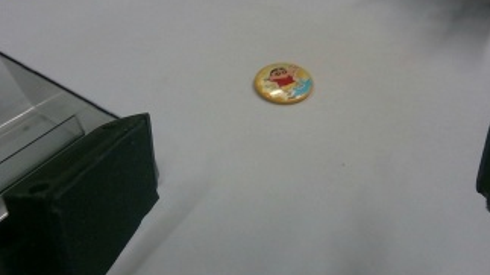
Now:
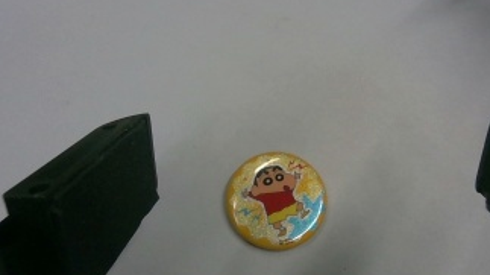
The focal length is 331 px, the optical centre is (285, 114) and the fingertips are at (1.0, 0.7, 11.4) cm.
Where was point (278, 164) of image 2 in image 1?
[282, 67]
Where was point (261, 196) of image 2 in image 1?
[275, 80]
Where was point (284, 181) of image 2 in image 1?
[287, 73]
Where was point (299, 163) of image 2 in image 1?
[295, 66]
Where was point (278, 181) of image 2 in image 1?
[284, 73]
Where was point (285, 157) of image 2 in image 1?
[286, 63]
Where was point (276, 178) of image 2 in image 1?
[283, 72]
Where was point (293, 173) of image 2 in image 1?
[292, 70]
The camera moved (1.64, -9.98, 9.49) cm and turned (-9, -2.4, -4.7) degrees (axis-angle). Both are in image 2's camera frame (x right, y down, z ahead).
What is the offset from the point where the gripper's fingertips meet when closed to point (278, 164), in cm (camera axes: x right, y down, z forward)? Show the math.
In image 1: (282, 67)
Lens distortion: small
With the camera's turn undone = (282, 67) rotated by (9, 2.4, 4.7) degrees = (302, 13)
Shift in y = 13 - 164 = -151 px
Pixels from centre = 13 - 114 = -101 px
Depth = (focal length * move down - pixels from centre * move ahead) / shift = (331 * (-9.98) - (-101) * 9.49) / (-151) = (-3303.38 - (-958.49)) / (-151) = -2344.89 / (-151) = 15.5 cm
Right of the camera = (x - centre x) * depth / focal length = (278 - 285) * 15.5 / 331 = -0.3 cm
Down from the camera = (y - centre y) * depth / focal length = (164 - 114) * 15.5 / 331 = 2.3 cm
From the fingertips = (right, down, depth) - fingertips = (-0.3, 2.3, 15.5) - (1.0, 0.7, 11.4) = (-1.3, 1.6, 4.1) cm
Would the fingertips close on that exact spot? no
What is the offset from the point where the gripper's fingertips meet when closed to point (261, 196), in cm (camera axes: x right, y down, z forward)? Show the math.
In image 1: (275, 80)
Lens distortion: small
With the camera's turn undone = (275, 80) rotated by (9, 2.4, 4.7) degrees = (294, 26)
Shift in y = 26 - 196 = -170 px
Pixels from centre = 26 - 114 = -88 px
Depth = (focal length * move down - pixels from centre * move ahead) / shift = (331 * (-9.98) - (-88) * 9.49) / (-170) = (-3303.38 - (-835.12)) / (-170) = -2468.26 / (-170) = 14.5 cm
Right of the camera = (x - centre x) * depth / focal length = (261 - 285) * 14.5 / 331 = -1.1 cm
Down from the camera = (y - centre y) * depth / focal length = (196 - 114) * 14.5 / 331 = 3.6 cm
From the fingertips = (right, down, depth) - fingertips = (-1.1, 3.6, 14.5) - (1.0, 0.7, 11.4) = (-2.1, 2.9, 3.1) cm
Would the fingertips close on that exact spot? no
